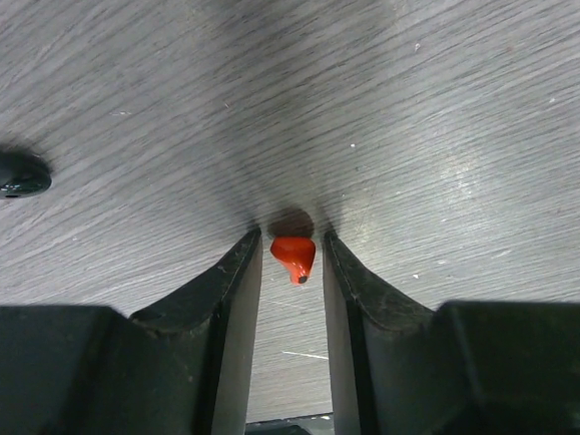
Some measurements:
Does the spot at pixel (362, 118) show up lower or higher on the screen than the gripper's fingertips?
Higher.
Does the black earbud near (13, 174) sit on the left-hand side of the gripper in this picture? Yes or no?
Yes.
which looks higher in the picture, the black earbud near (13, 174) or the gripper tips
The black earbud near (13, 174).
